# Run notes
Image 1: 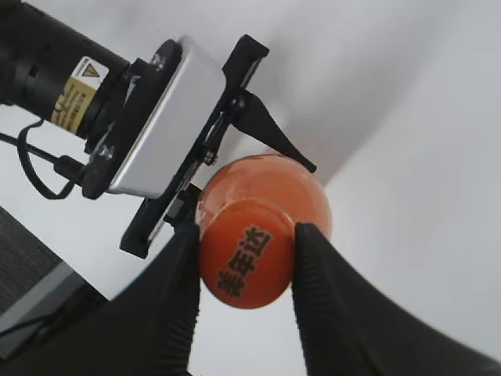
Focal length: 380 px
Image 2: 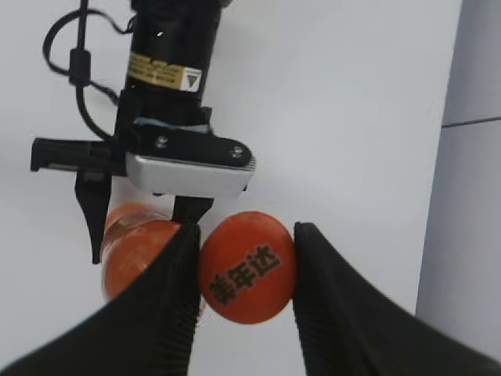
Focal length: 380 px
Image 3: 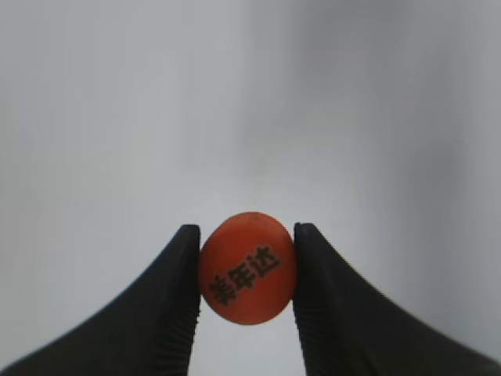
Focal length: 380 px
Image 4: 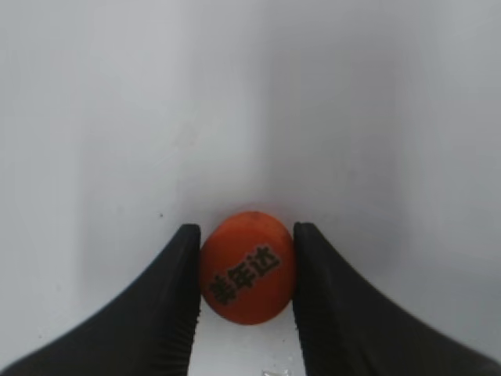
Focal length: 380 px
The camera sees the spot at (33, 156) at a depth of 13.6 centimeters.
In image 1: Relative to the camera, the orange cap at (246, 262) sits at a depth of 11.0 centimeters.
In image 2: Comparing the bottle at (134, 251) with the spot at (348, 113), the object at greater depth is the spot at (348, 113).
